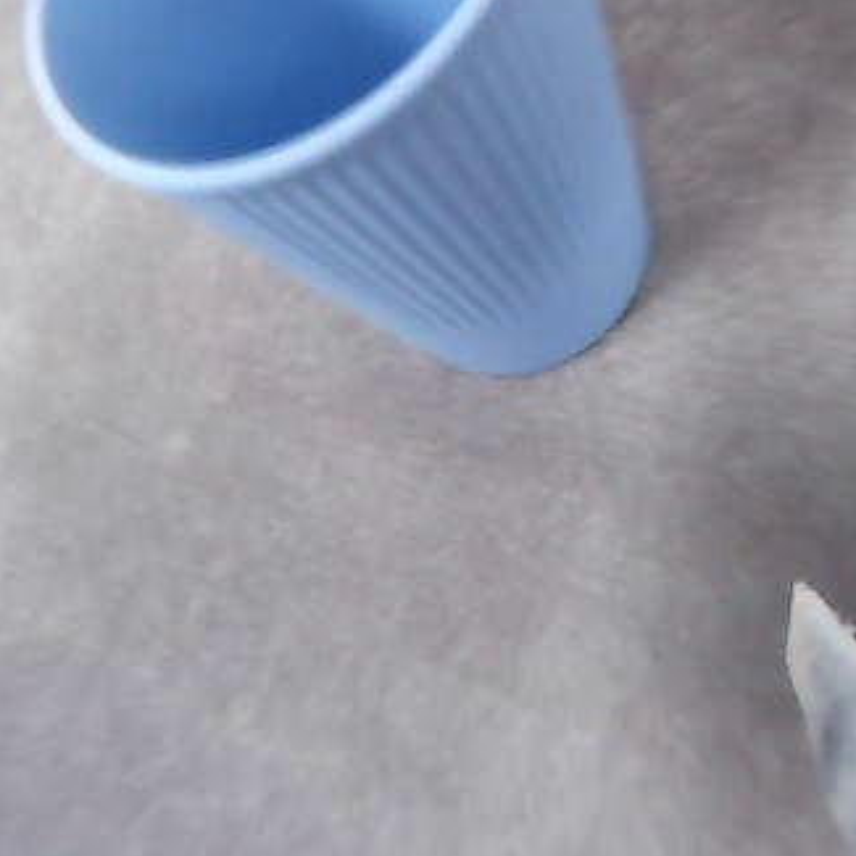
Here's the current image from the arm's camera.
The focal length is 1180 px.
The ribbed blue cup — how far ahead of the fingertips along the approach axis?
12.5 cm.
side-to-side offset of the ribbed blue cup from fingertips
1.4 cm to the left.
